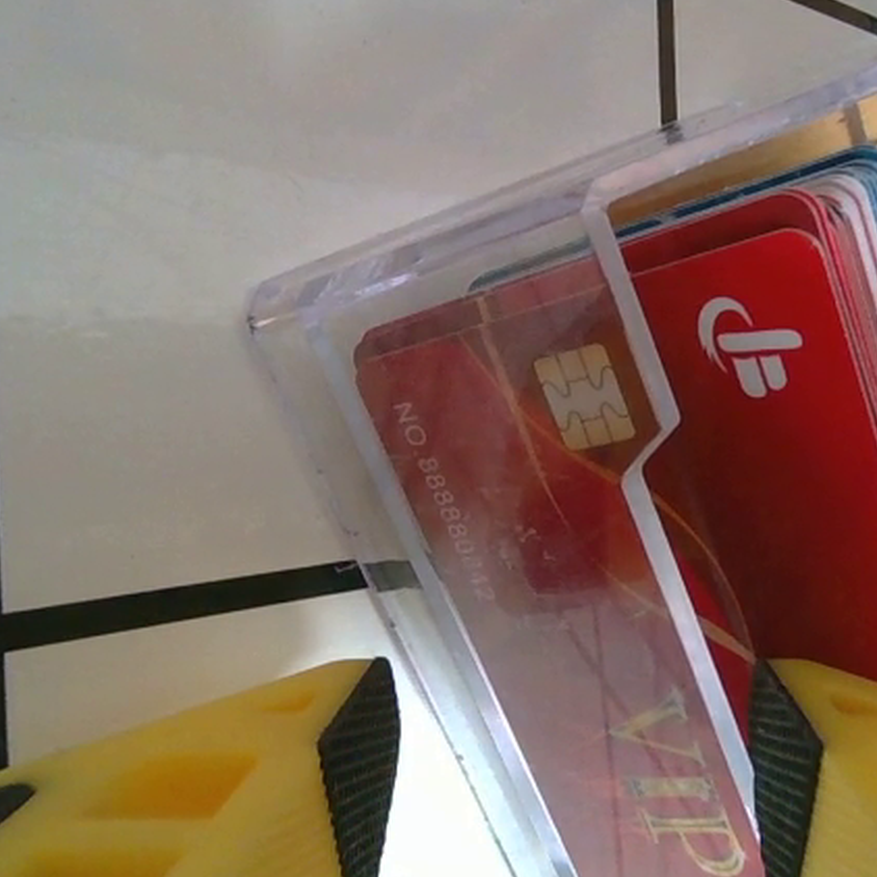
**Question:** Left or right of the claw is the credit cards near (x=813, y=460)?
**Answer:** Right.

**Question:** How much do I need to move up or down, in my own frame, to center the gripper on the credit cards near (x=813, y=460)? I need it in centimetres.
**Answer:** About 3.3 centimeters up.

